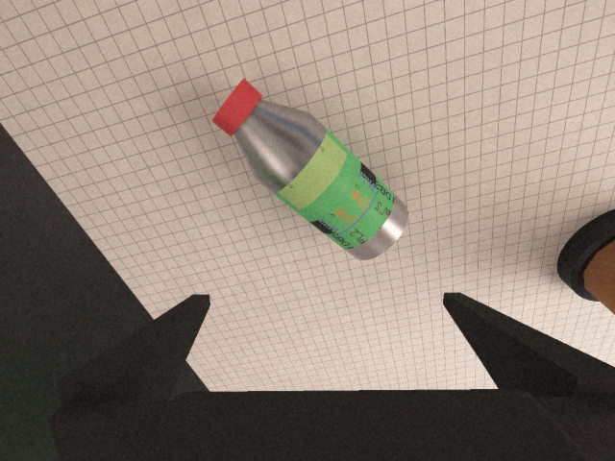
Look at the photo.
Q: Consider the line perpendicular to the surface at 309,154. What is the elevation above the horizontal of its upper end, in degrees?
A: 59°
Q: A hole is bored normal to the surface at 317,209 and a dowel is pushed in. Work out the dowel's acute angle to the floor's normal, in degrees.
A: 19°
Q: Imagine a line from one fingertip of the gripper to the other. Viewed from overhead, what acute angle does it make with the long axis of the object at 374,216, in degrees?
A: 42°
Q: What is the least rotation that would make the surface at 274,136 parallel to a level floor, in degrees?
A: 33°
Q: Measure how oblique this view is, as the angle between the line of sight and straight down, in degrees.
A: 32°
